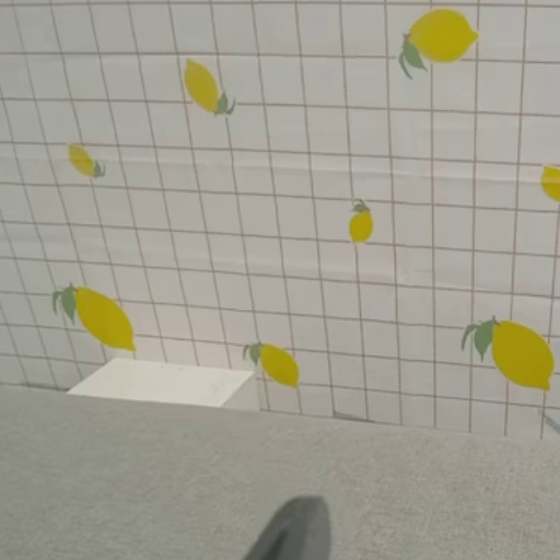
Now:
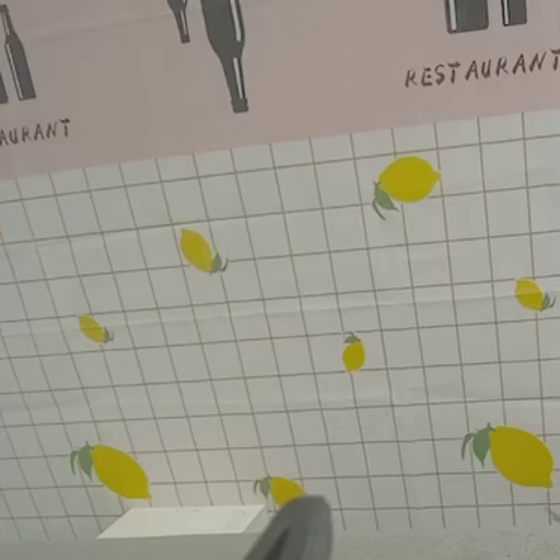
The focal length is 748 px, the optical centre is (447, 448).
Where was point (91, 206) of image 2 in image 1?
[88, 22]
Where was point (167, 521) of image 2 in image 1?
[152, 378]
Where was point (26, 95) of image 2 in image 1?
out of view
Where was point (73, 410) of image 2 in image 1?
[57, 247]
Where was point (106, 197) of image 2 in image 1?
[106, 14]
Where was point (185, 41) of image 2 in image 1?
out of view
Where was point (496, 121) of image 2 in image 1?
out of view
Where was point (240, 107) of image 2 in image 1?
out of view
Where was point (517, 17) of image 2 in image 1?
out of view
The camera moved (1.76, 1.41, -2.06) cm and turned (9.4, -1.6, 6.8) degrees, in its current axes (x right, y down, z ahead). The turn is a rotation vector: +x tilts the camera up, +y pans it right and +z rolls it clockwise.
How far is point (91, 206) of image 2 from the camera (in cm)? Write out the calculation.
In image 1: (88, 22)
Lens distortion: too large to triangulate
Estimated depth ≈ 94.8 cm
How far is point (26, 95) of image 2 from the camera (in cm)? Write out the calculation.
In image 1: out of view, so can't triangulate
Estimated depth ≈ 90.6 cm
